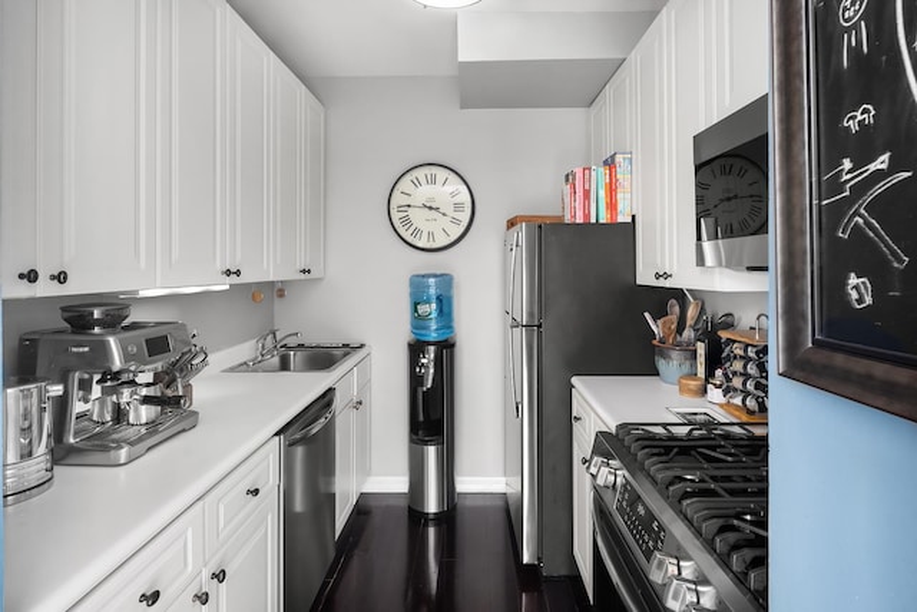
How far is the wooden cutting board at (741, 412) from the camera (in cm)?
173.2
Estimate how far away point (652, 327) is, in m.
2.354
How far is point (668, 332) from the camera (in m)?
2.285
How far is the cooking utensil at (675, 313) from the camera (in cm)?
235.9
